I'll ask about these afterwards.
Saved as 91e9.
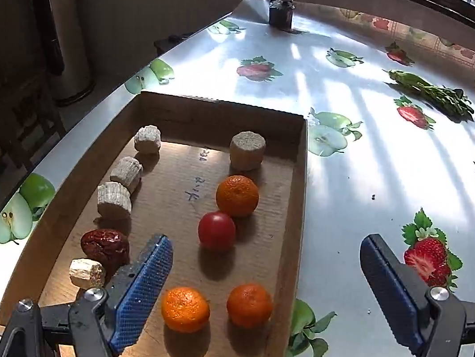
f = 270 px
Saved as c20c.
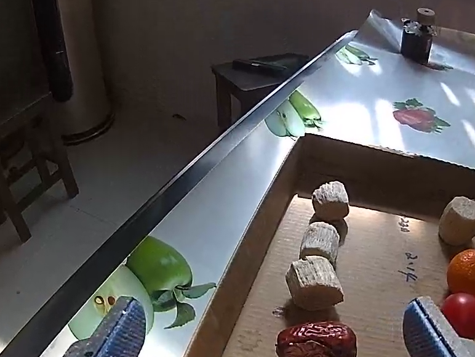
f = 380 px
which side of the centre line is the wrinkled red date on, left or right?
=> Right
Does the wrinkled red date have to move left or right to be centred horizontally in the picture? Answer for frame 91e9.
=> Right
